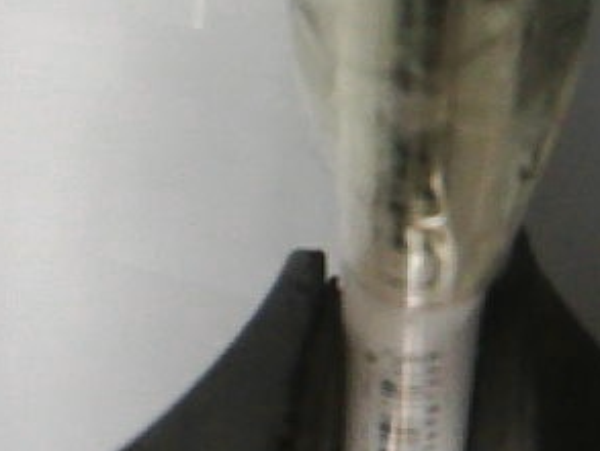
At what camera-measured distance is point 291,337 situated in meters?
0.101

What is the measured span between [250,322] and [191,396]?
0.56 inches

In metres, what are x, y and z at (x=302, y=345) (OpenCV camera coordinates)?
(0.000, 0.011, 0.099)

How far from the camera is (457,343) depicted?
0.106 meters

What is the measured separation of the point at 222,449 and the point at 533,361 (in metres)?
0.030

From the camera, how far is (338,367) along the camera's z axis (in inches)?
4.49

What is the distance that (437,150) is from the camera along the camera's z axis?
9.0 centimetres

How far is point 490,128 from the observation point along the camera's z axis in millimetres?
90

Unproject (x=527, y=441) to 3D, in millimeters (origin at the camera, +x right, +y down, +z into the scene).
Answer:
(19, 18, 86)

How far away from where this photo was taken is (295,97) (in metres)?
0.286

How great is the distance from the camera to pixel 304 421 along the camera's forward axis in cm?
8.8

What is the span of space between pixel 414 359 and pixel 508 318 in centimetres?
1.1

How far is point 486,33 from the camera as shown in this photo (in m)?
0.083

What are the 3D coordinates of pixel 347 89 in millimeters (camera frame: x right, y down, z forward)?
(4, -12, 90)

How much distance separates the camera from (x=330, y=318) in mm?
109
